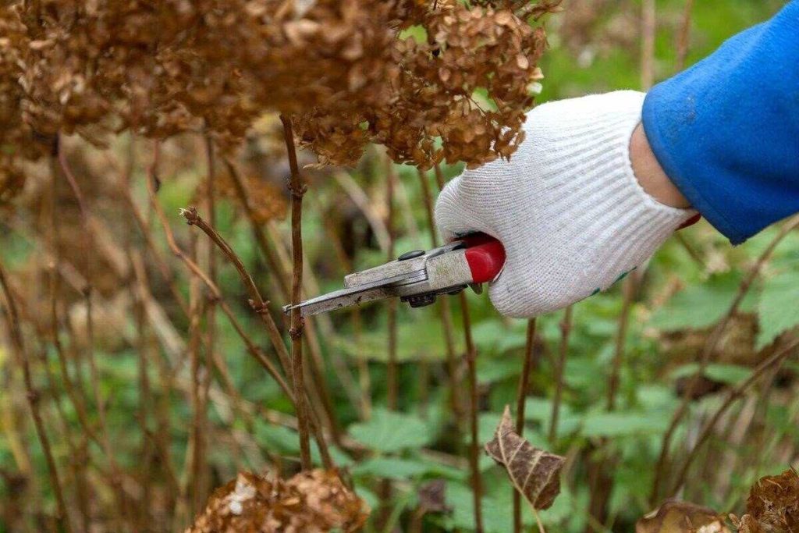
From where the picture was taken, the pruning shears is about 24.2 inches away.
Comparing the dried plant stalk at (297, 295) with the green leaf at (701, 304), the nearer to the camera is the dried plant stalk.
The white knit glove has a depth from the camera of 25.5 inches.
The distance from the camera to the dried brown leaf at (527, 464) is 25.5 inches.
